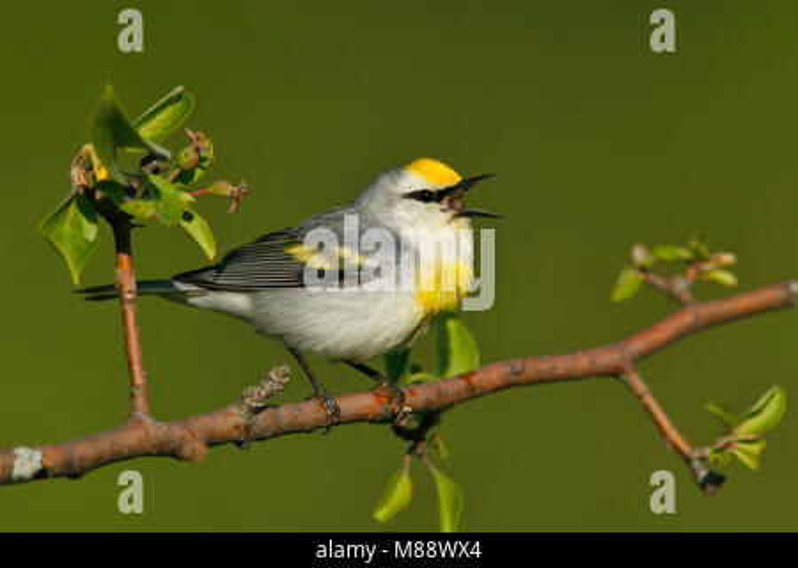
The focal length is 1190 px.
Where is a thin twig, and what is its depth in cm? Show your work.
Location: (130, 320)
Edges: (119, 217), (140, 419)
Apparent span = √((140 - 119)² + (419 - 217)²) = 203 px
True span ≈ 4.8 cm
Depth = focal length · true span / apparent span = 1190 · 4.8 / 203 = 28.1 cm
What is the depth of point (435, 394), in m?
0.329
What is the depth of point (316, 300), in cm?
39.6
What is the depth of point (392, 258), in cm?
40.6
